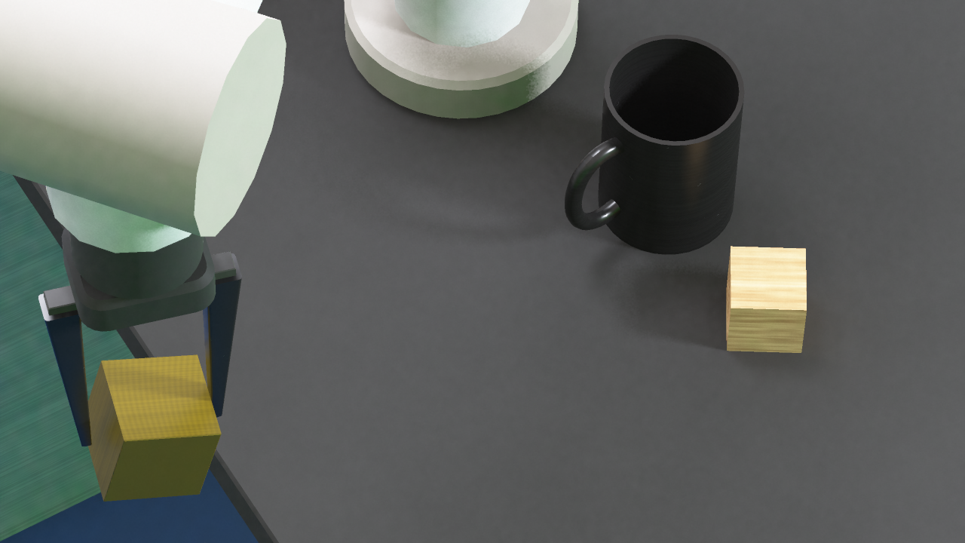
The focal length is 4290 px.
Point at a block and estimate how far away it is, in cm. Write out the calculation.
Pixel: (766, 299)
Opposite edges: (764, 351), (767, 247)
Apparent span = √((767 - 764)² + (351 - 247)²) = 104 px
Actual span ≈ 5.9 cm
Depth = focal length × actual span / apparent span = 4290 × 5.9 / 104 = 243.4 cm
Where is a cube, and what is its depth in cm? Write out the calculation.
Pixel: (151, 427)
Opposite edges: (148, 358), (159, 497)
Apparent span = √((159 - 148)² + (497 - 358)²) = 139 px
Actual span ≈ 7.2 cm
Depth = focal length × actual span / apparent span = 4290 × 7.2 / 139 = 222.2 cm
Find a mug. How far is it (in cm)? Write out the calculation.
Pixel: (653, 171)
Opposite edges: (633, 246), (704, 40)
Apparent span = √((704 - 633)² + (246 - 40)²) = 218 px
Actual span ≈ 12.9 cm
Depth = focal length × actual span / apparent span = 4290 × 12.9 / 218 = 253.9 cm
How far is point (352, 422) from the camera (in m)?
2.410
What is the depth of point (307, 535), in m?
2.366
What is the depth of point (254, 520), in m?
2.383
